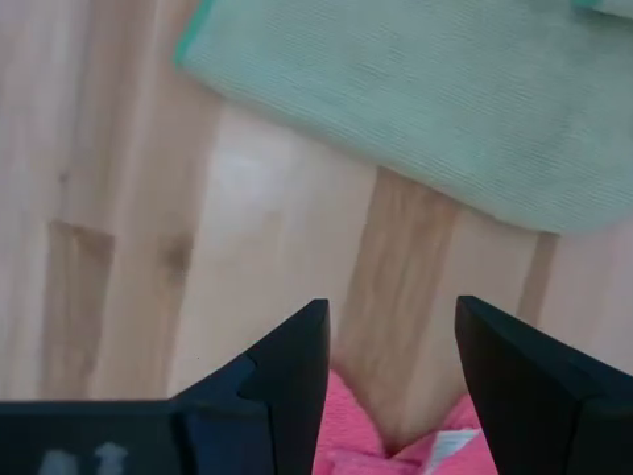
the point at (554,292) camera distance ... 8.5 in
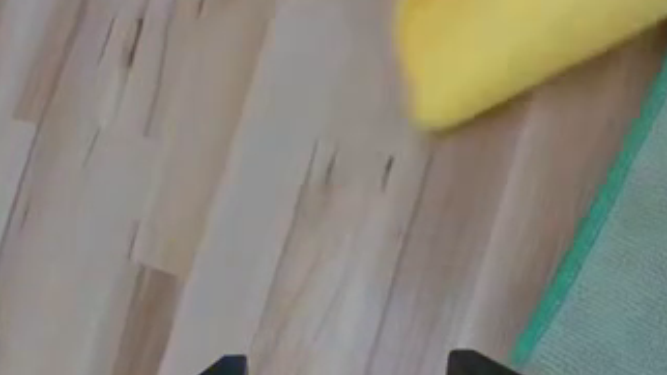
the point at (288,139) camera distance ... 12.5 in
